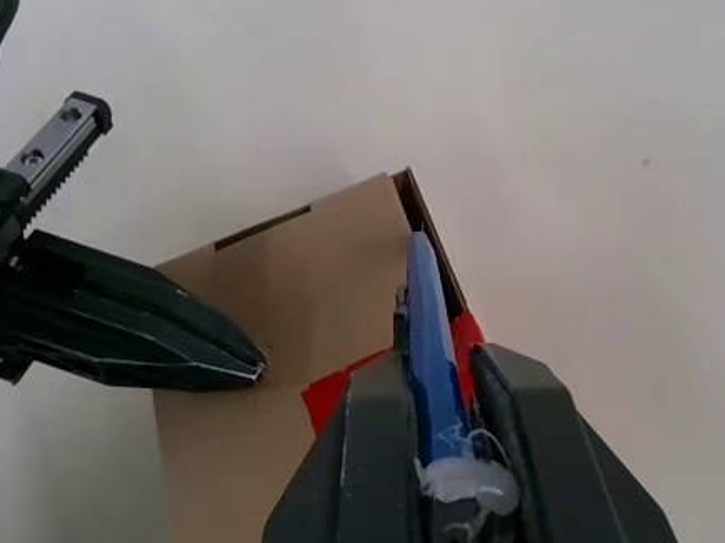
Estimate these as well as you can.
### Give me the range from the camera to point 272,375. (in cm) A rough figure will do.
18 centimetres

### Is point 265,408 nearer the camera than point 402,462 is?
no

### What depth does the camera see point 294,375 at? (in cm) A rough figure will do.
17 centimetres

